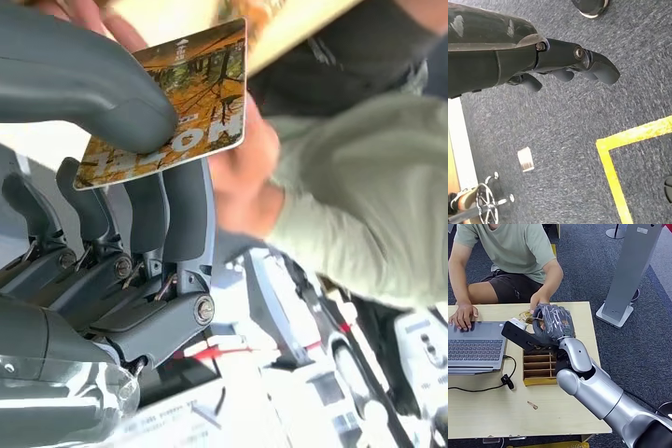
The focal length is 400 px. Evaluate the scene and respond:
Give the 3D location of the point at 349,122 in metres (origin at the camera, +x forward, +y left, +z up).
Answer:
(0.783, -0.232, 0.189)

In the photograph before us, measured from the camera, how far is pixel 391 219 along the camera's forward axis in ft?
2.218

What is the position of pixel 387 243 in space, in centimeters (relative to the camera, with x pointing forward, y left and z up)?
(66.9, -25.8, -3.1)

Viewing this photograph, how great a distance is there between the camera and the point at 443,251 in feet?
2.135

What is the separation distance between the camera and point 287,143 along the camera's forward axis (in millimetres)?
841

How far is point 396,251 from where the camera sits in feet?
2.184

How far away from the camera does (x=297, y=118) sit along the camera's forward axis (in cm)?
81.0

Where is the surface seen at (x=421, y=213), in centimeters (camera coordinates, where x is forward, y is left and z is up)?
(66.8, -30.8, 1.7)

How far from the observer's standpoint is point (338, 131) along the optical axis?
792 mm

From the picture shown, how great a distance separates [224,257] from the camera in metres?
3.203

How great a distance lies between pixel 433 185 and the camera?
2.210ft

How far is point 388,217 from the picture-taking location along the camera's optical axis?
67.8 cm
